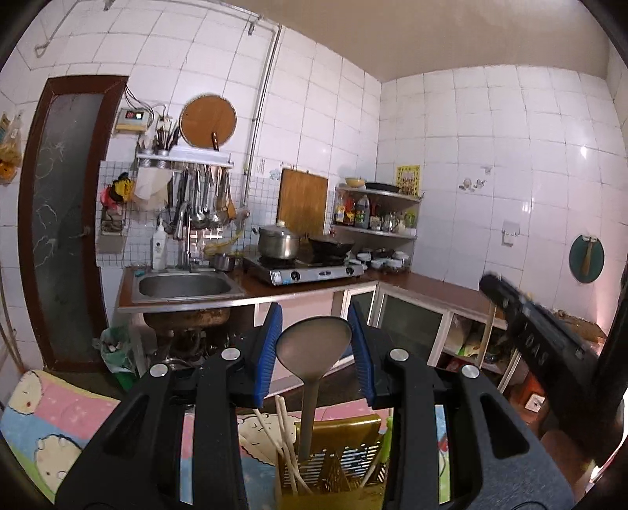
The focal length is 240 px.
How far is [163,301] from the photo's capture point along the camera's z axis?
81.0cm

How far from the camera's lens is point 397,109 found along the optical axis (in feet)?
6.801

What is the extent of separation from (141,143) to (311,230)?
4.497 ft

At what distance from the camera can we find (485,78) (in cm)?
130.9

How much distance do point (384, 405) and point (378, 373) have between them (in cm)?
1.1

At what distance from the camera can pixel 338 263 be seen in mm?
1583

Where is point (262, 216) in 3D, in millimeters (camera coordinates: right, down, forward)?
(-353, -230, 1635)

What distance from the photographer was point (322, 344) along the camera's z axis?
4.06 inches

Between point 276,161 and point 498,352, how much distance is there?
1955 mm

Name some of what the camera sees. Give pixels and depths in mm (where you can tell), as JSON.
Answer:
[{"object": "yellow perforated utensil holder", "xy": [338, 471]}, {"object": "brown door", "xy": [59, 220]}, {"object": "green utensil", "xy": [389, 428]}, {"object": "colourful cartoon cloth", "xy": [35, 424]}, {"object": "grey spoon", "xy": [312, 349], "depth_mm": 101}, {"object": "pot", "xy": [279, 243], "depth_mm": 1301}]

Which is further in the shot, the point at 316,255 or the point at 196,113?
the point at 316,255

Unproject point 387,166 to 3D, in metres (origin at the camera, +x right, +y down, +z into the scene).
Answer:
(0.726, -0.825, 2.219)

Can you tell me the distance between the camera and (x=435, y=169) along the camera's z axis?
1835 mm

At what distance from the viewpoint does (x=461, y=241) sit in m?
1.687

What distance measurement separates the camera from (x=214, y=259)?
1400 millimetres

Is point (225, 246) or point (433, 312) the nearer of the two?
point (433, 312)

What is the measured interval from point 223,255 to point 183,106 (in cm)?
97.7

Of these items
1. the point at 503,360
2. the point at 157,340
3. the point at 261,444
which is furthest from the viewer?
the point at 157,340
